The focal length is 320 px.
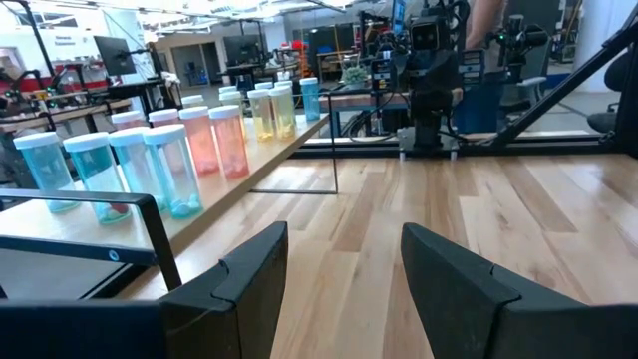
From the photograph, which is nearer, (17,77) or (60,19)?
(17,77)

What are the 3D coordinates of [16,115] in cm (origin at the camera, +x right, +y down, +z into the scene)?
(-267.8, -58.9, 281.2)

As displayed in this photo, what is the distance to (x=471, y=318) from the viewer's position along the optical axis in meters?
0.07

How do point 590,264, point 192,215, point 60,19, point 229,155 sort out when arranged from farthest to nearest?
point 60,19
point 590,264
point 229,155
point 192,215

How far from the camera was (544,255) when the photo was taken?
1.191ft

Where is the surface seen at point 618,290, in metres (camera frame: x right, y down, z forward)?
(0.284, 0.103, 0.305)

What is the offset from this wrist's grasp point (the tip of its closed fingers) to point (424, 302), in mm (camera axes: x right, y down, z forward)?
(18, 14, -20)

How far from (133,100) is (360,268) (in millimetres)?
4517

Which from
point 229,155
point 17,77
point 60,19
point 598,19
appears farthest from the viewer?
point 598,19

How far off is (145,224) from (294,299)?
207mm

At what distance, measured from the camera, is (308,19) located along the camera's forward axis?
15.482ft

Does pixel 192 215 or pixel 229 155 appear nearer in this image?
pixel 192 215

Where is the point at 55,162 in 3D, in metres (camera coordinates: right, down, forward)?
(-0.213, -0.016, 0.256)

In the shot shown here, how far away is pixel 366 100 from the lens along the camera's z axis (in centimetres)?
171.4

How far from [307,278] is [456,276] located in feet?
1.04

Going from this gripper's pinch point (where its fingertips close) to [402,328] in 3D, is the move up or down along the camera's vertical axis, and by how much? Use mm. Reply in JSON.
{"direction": "down", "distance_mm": 115}

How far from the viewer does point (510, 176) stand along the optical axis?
1.884ft

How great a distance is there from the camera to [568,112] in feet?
12.84

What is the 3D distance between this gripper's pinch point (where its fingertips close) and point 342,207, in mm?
422

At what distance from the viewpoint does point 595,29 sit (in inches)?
162.66

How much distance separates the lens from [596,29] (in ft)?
13.50

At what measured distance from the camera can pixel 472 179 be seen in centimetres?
57.9

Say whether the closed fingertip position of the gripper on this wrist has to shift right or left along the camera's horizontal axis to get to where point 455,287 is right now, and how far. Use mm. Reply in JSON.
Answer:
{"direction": "right", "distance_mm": 21}

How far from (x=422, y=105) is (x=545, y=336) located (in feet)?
2.24

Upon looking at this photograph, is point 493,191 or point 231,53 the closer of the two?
point 493,191

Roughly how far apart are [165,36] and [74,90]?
1.63 meters

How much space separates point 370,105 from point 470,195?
126.7 centimetres
